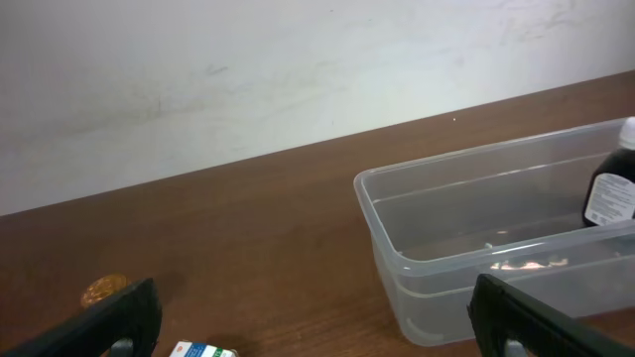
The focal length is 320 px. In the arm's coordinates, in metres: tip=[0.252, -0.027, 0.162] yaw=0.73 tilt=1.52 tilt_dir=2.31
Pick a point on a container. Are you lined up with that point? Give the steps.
Container: pixel (472, 211)
Going straight down, the gripper lands: below the picture
Offset right in the picture ≈ 0.138 m
Offset up in the picture ≈ 0.209 m
Picture right, in the arm's axes = (cos(yaw), sin(yaw)) = (cos(0.73), sin(0.73)) = (0.745, 0.667)
Picture up, in the arm's axes = (-sin(yaw), cos(yaw)) = (-0.667, 0.745)
Move = offset right · picture right + offset up · picture up = 0.138 · (0.745, 0.667) + 0.209 · (-0.667, 0.745) = (-0.037, 0.248) m
Target = tip + move = (0.252, -0.027) + (-0.037, 0.248) = (0.215, 0.221) m
Length of the move = √((-0.037)² + 0.248²) = 0.251 m
Lined up (within 0.02 m)? 0.251 ≥ 0.02, so no
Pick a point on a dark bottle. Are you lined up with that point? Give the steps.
Dark bottle: pixel (609, 202)
Going straight down, the gripper lands: below the picture
Offset right in the picture ≈ 0.243 m
Offset up in the picture ≈ 0.174 m
Picture right, in the arm's axes = (cos(yaw), sin(yaw)) = (cos(0.73), sin(0.73)) = (0.745, 0.667)
Picture up, in the arm's axes = (-sin(yaw), cos(yaw)) = (-0.667, 0.745)
Move = offset right · picture right + offset up · picture up = 0.243 · (0.745, 0.667) + 0.174 · (-0.667, 0.745) = (0.065, 0.292) m
Target = tip + move = (0.252, -0.027) + (0.065, 0.292) = (0.317, 0.265) m
Length of the move = √(0.065² + 0.292²) = 0.299 m
Lined up (within 0.02 m)? 0.299 ≥ 0.02, so no
